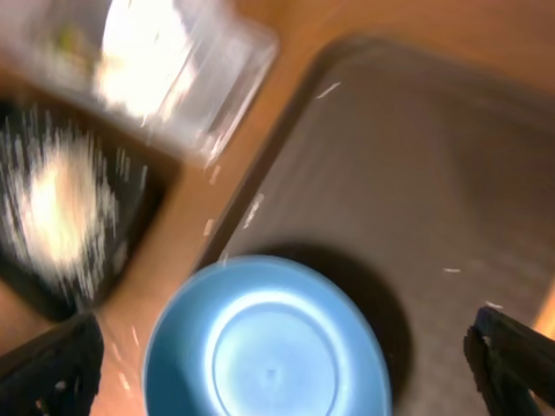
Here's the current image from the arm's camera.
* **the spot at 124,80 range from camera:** 15.7in.
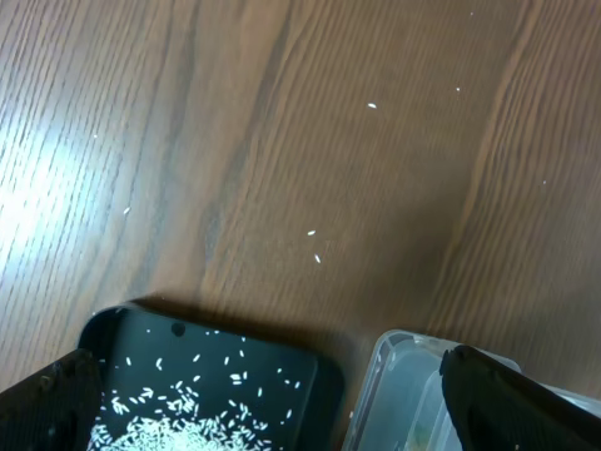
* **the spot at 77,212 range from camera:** 11.2in.
